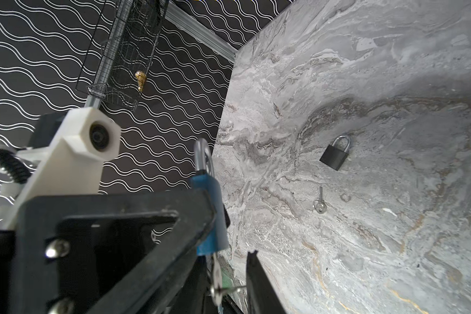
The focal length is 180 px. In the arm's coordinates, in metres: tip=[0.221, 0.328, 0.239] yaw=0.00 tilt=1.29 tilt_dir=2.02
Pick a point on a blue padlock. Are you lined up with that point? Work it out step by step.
Blue padlock: at (214, 244)
Spot straight below the gripper: (224, 264)
Error right in the image ~ 0.012 m, after correcting for the viewing angle (in raw pixels, the point is left of the landing spot)
Error up in the image ~ 0.006 m
Image right, in the arm's axes = (cos(yaw), sin(yaw)) = (cos(0.00), sin(0.00)) = (1.000, 0.000)
Image up, in the arm's axes = (-sin(yaw), cos(yaw)) = (0.000, 1.000)
Move = error right * image right + error up * image up = 0.012 * (1.000, 0.000) + 0.006 * (0.000, 1.000) = (0.012, 0.006) m
New position = tip + move = (0.221, 0.328) + (0.012, 0.006) = (0.233, 0.334) m
Distance to move = sqrt(0.012**2 + 0.006**2) = 0.013 m
Lined up (within 0.02 m)? 0.013 < 0.02, so yes
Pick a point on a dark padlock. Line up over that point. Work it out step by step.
Dark padlock: at (334, 156)
Spot straight below the gripper: (224, 264)
Error right in the image ~ -0.011 m, after correcting for the viewing angle (in raw pixels, the point is right of the landing spot)
Error up in the image ~ 0.146 m
Image right, in the arm's axes = (cos(yaw), sin(yaw)) = (cos(0.00), sin(0.00)) = (1.000, 0.000)
Image up, in the arm's axes = (-sin(yaw), cos(yaw)) = (0.000, 1.000)
Move = error right * image right + error up * image up = -0.011 * (1.000, 0.000) + 0.146 * (0.000, 1.000) = (-0.011, 0.146) m
New position = tip + move = (0.221, 0.328) + (-0.011, 0.146) = (0.210, 0.474) m
Distance to move = sqrt((-0.011)**2 + 0.146**2) = 0.146 m
Lined up to begin with (within 0.02 m)? 0.146 >= 0.02, so no
